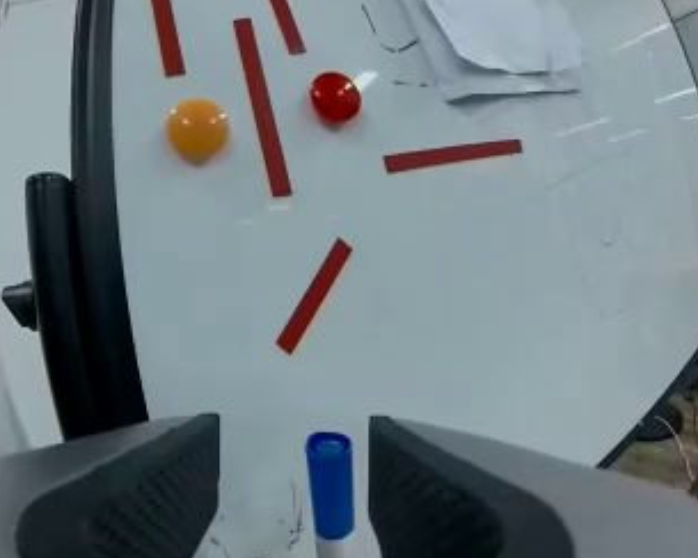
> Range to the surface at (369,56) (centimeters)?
About 19.0 centimeters
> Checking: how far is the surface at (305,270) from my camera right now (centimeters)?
About 17.5 centimeters
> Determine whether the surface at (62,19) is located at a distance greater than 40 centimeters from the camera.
Yes
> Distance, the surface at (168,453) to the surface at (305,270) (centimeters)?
About 11.4 centimeters
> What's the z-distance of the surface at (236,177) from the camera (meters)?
About 0.158 meters
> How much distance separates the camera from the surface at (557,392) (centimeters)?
About 27.3 centimeters
